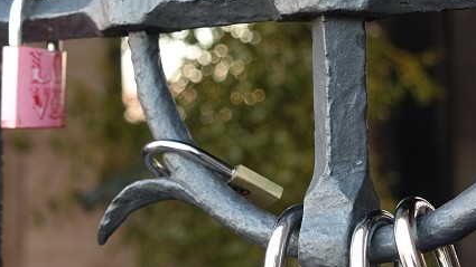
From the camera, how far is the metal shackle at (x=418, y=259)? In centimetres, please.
55

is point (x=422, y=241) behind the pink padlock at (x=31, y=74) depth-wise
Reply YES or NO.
NO

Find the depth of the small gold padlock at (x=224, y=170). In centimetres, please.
62

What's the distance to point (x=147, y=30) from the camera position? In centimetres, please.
63

